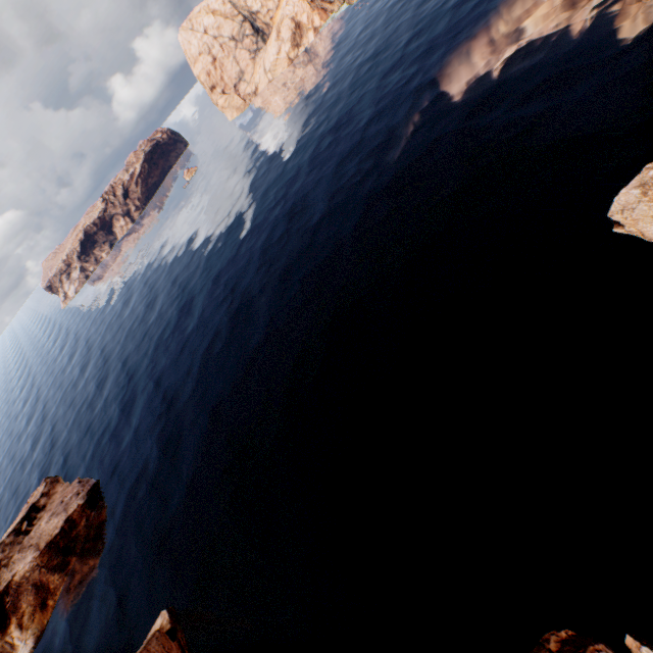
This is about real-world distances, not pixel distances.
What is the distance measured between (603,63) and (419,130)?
18.1 m

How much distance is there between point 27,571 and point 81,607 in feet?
33.1

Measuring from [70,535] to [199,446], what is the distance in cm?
2446

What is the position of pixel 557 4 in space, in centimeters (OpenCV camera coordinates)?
(2612, -3639, 3691)

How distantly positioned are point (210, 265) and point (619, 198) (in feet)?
197

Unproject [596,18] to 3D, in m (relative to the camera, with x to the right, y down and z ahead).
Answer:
(26.60, -30.33, 32.19)

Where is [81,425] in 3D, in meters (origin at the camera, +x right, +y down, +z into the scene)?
(-49.27, 19.98, 65.56)

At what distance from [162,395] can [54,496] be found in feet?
89.5

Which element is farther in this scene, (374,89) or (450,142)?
(374,89)

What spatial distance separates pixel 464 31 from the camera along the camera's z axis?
47.1 meters

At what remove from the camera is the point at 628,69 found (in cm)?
2716

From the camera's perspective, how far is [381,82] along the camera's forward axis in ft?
185

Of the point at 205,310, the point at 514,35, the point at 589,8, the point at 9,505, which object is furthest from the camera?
the point at 9,505

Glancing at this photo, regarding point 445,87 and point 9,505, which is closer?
point 445,87

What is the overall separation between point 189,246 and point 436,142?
202ft

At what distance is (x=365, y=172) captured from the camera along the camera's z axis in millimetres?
44969

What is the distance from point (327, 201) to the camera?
1884 inches

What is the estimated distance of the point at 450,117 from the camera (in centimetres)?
3916

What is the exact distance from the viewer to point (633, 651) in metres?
13.5

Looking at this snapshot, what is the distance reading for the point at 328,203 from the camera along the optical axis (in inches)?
1864

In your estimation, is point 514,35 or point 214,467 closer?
point 214,467

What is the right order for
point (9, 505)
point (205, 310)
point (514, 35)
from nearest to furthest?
point (514, 35), point (205, 310), point (9, 505)

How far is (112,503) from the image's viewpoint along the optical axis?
4403 centimetres
